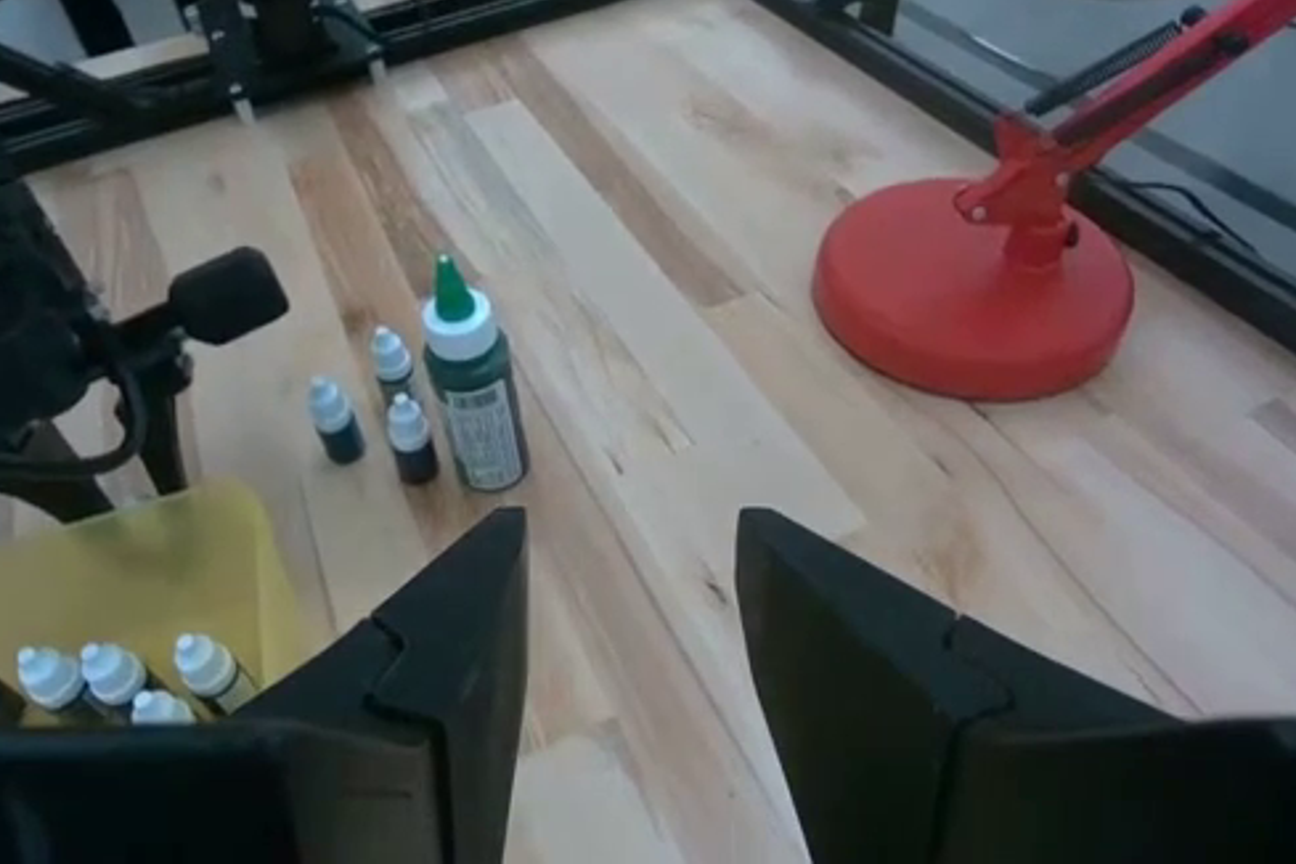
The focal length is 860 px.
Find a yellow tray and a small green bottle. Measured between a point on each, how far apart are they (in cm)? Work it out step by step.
Yellow tray: pixel (133, 576), depth ≈ 33.2 cm
Small green bottle: pixel (470, 359), depth ≈ 33.5 cm
Difference in the image plane ≈ 15.5 cm
Depth difference = 33.5 − 33.2 = 0.3 cm
Straight-line distance = √(difference in the image plane² + depth difference²) = √(15.5² + 0.3²) = 15.5 cm
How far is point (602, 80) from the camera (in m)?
0.64
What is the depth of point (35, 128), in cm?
64.9
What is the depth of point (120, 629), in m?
0.34
